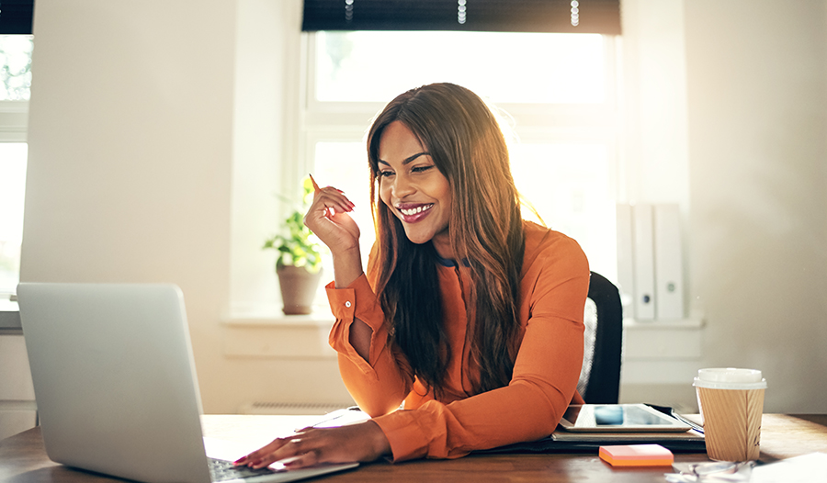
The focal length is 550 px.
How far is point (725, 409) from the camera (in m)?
0.69
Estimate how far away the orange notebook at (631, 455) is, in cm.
66.7
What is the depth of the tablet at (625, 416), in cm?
82.6
